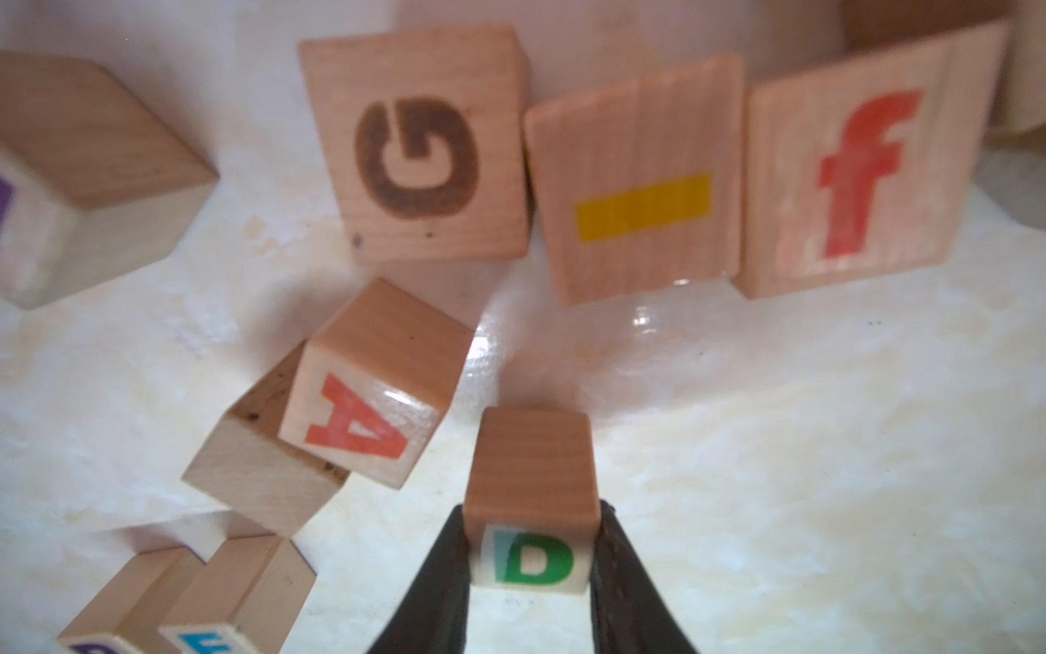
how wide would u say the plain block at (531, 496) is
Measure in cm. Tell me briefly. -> 2.9 cm, roughly.
